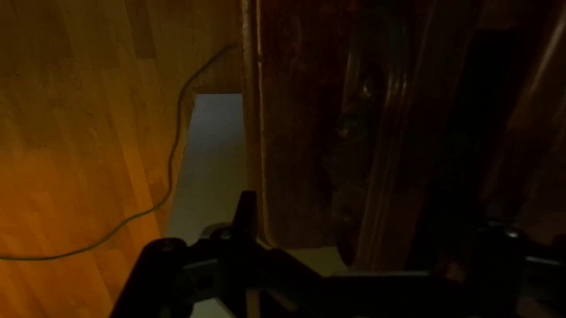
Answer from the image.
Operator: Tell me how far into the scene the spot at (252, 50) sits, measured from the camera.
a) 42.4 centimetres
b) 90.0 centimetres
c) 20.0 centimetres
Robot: c
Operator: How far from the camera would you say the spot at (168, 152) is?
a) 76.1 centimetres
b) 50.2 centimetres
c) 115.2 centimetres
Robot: c
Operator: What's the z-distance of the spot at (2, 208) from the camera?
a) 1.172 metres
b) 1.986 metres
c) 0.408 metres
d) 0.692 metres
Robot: a
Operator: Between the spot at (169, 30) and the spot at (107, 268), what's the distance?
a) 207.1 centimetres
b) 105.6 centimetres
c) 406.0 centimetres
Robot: b
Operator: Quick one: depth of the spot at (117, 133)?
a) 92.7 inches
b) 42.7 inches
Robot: b
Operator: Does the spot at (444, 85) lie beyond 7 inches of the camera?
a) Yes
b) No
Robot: b
